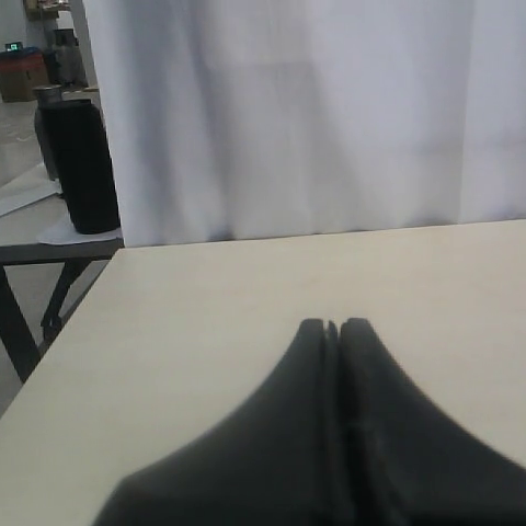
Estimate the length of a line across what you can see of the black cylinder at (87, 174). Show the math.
True size ≈ 18.3 cm
Edges: (67, 101), (103, 231)
Size in the image = √((103 − 67)² + (231 − 101)²) = 135 px
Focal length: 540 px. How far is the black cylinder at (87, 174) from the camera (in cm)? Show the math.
Distance from the camera = focal length × true size / size in the image = 540 × 18.3 / 135 = 73.2 cm
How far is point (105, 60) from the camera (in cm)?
61.2
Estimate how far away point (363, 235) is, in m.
0.699
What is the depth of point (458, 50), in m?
0.629
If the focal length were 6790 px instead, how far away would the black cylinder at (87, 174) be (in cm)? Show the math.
Distance from the camera = focal length × true size / size in the image = 6790 × 18.3 / 135 = 920.4 cm
